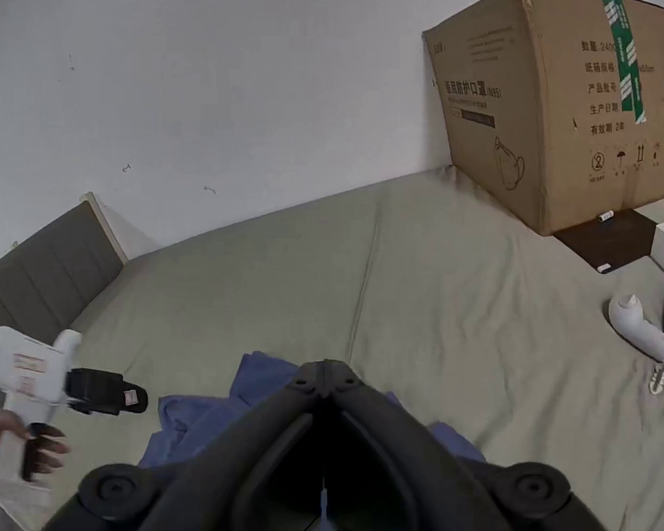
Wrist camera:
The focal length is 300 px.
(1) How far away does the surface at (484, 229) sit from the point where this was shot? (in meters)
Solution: ~0.617 metres
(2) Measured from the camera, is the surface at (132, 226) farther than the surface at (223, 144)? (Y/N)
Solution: Y
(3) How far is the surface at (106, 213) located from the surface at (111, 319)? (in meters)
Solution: ~0.657 metres
